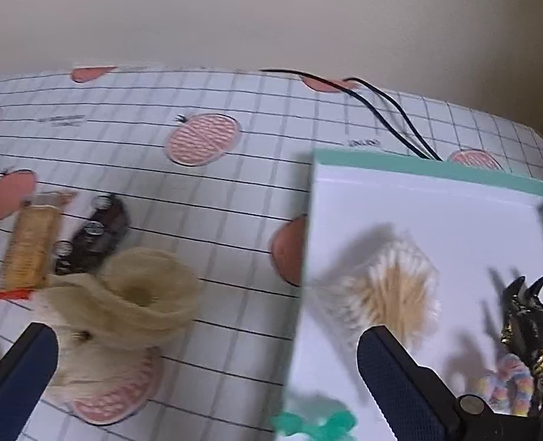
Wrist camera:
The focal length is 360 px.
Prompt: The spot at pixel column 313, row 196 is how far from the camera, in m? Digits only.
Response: 0.242

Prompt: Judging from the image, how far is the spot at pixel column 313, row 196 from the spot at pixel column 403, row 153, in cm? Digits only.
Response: 12.2

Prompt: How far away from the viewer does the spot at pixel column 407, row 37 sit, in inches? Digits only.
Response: 14.7

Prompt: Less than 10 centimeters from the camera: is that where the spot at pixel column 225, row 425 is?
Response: Nope.

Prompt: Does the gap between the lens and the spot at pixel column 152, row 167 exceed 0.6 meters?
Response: Nope.

